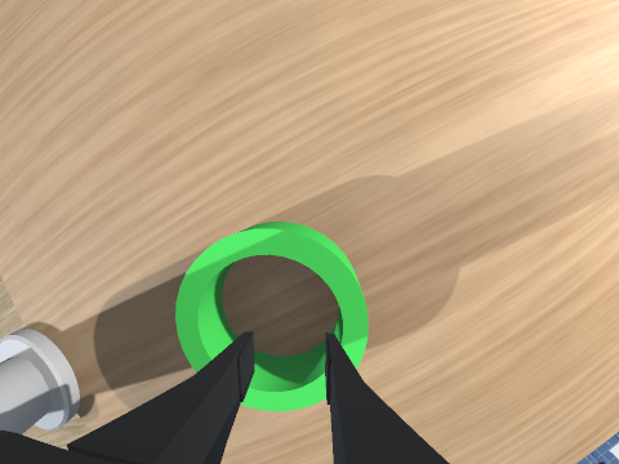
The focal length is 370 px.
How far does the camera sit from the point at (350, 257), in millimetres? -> ~229 millimetres
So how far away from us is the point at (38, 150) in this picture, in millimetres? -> ~232 millimetres
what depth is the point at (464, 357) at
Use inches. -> ~9 inches
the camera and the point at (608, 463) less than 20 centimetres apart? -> no
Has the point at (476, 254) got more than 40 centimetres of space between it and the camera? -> no
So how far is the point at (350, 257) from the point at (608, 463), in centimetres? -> ~57 centimetres
